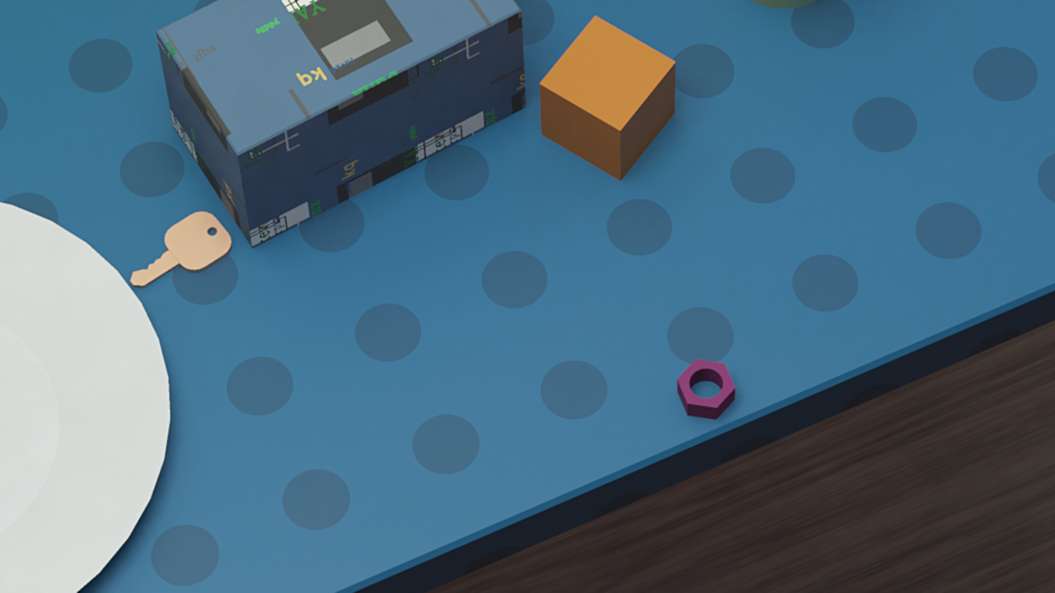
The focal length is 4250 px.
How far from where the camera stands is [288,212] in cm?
164.0

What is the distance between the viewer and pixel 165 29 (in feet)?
5.294

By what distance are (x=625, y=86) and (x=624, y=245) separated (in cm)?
6.2

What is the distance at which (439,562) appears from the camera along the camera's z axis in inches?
62.60

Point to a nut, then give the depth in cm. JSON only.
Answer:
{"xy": [710, 375], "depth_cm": 161.0}

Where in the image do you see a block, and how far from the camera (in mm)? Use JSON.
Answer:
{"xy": [607, 98], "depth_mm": 1634}

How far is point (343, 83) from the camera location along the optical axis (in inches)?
62.99

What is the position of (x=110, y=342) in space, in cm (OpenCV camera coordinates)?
(-15.8, 1.7, 161.6)

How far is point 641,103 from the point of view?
1632 mm

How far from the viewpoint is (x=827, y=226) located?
1.647m

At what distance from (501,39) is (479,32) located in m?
0.015

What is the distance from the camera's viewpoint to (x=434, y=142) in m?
1.659

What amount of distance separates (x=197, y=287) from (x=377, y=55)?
11.8cm

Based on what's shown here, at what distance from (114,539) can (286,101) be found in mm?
176

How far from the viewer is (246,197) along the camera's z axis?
161.4cm

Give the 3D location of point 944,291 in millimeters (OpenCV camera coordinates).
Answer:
(160, -2, 1632)
